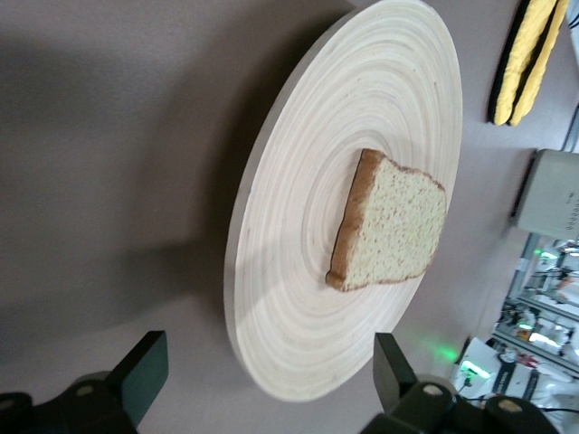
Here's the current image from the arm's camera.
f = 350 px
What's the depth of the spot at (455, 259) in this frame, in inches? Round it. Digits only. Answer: 27
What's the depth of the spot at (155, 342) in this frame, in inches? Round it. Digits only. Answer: 5
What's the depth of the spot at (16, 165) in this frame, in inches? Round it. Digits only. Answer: 5
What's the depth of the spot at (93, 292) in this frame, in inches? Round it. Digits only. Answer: 7
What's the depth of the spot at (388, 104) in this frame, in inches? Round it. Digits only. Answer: 11
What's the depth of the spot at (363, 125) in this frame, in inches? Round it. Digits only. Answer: 11
